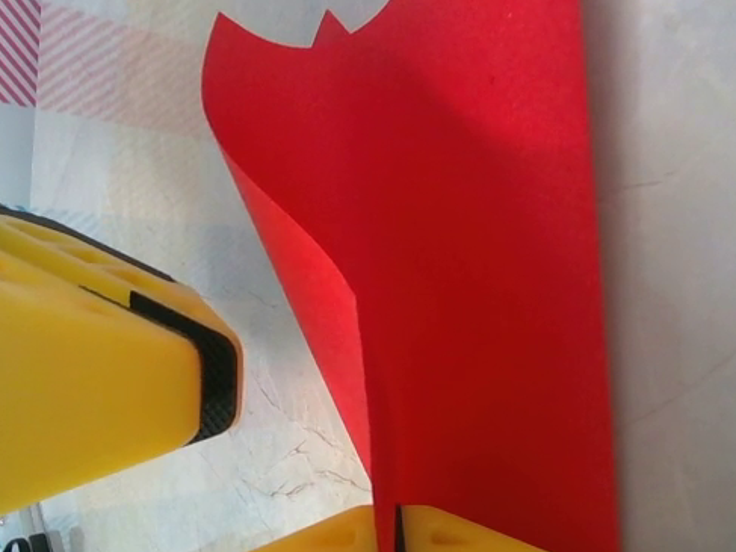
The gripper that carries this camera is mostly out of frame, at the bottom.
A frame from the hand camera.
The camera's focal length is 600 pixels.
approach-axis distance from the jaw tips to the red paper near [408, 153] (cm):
3.5
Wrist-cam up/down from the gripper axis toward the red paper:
up
